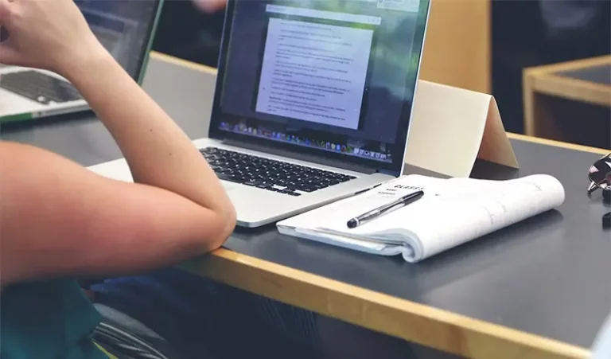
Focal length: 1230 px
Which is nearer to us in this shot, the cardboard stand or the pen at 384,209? The pen.
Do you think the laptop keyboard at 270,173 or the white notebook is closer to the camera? The white notebook.
